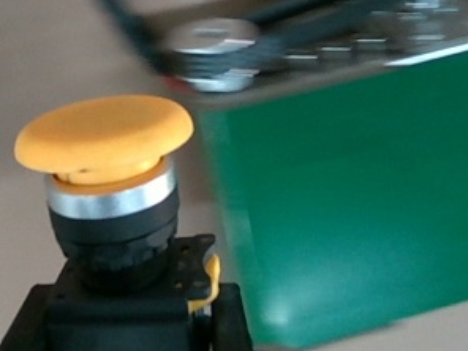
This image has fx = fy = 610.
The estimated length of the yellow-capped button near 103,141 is 39 millimeters.
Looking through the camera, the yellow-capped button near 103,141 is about 127 millimeters away.
